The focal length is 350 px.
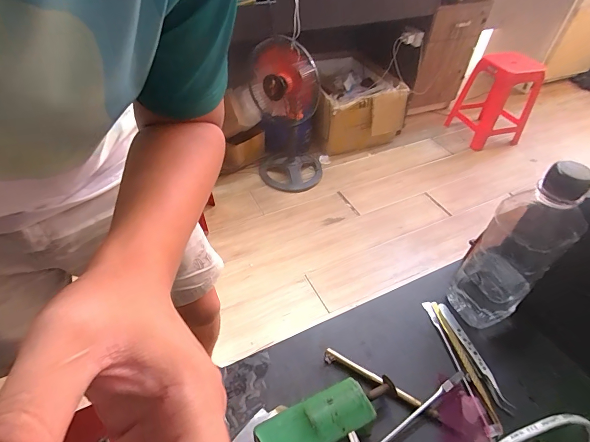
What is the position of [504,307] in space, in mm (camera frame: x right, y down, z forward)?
(225, 94, 379)

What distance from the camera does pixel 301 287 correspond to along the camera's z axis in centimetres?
135.8

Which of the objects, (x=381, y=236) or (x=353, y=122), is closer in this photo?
(x=381, y=236)

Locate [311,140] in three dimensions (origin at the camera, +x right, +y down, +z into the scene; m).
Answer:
(0.096, -0.449, 1.945)

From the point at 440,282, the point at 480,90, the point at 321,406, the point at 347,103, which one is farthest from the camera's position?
the point at 480,90

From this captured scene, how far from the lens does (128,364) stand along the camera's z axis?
0.142m

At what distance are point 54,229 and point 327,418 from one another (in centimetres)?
38.5

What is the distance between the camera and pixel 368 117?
6.200 ft

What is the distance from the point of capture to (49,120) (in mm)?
237

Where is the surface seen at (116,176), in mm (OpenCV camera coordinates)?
(-246, -62, 479)

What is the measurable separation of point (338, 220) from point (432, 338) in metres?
1.247

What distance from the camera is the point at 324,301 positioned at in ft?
4.286

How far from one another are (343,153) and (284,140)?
36.3 centimetres

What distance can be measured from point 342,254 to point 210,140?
117.8 cm

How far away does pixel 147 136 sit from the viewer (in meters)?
0.351

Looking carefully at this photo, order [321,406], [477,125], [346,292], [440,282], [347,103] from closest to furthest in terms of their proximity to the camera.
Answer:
[321,406] < [440,282] < [346,292] < [347,103] < [477,125]

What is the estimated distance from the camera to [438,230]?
60.33 inches

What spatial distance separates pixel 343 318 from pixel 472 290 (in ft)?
0.493

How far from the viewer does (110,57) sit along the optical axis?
0.753ft

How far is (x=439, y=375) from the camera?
340 millimetres

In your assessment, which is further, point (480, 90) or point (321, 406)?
point (480, 90)

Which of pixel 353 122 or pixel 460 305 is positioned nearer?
pixel 460 305

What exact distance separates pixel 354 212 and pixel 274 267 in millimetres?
493
